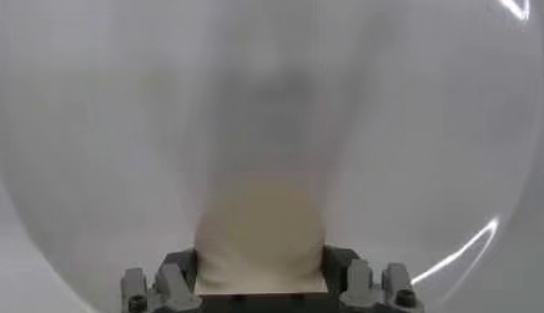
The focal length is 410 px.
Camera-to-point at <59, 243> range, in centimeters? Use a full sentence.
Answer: The camera's distance to the point at <59, 243> comes out to 22.8 cm.
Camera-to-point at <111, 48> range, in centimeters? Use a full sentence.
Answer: The camera's distance to the point at <111, 48> comes out to 23.4 cm.
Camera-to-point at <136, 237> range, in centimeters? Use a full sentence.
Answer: The camera's distance to the point at <136, 237> comes out to 24.5 cm.
